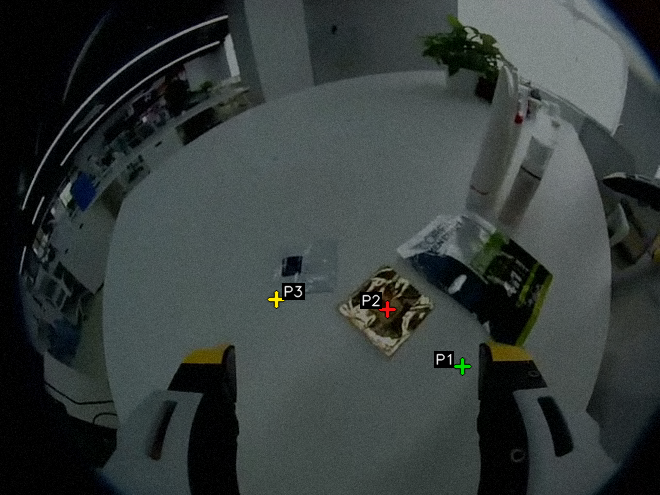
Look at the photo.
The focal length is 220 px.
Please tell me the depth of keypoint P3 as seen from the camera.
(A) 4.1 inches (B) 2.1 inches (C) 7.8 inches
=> (C)
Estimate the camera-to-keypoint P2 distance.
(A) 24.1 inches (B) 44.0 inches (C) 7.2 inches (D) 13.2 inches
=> (C)
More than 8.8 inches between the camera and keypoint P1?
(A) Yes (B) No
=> (B)
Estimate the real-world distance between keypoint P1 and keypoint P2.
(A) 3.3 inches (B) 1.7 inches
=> (A)
